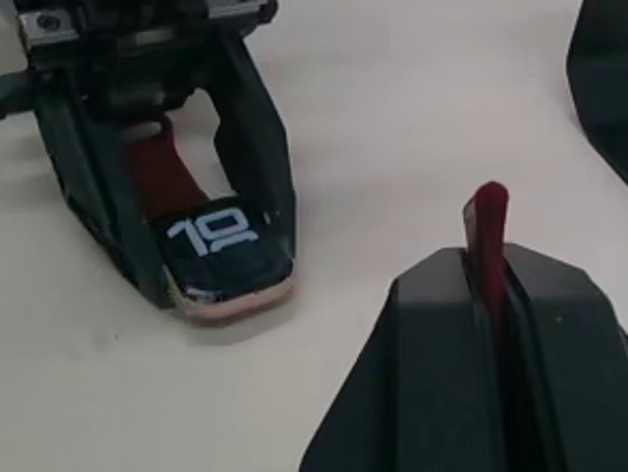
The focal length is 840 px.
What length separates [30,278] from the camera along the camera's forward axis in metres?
0.245

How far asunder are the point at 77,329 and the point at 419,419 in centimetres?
18.2

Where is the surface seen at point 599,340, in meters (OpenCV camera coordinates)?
(0.024, 0.009, 0.071)

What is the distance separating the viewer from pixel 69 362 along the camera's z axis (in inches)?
8.83

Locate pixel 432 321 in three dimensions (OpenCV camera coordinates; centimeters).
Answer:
(1.1, 0.7, 7.4)

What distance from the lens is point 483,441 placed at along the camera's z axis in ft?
0.205

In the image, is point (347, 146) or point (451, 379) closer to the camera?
point (451, 379)

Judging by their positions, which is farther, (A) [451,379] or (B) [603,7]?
(B) [603,7]

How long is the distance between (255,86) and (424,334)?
193mm

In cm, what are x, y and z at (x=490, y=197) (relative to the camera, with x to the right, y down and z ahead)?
(1.9, -0.4, 8.9)

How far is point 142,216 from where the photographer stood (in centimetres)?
23.7

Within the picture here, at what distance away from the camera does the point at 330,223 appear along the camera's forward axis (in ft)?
0.868

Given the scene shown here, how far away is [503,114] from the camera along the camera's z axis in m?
0.317

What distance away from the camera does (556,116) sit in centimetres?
31.8

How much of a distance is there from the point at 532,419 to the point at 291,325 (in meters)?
0.170

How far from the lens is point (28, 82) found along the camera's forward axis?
24.7 centimetres

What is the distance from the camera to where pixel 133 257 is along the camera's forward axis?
233 millimetres

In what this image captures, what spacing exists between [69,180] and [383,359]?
185 millimetres

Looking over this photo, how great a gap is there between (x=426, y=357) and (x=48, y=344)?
6.98 inches
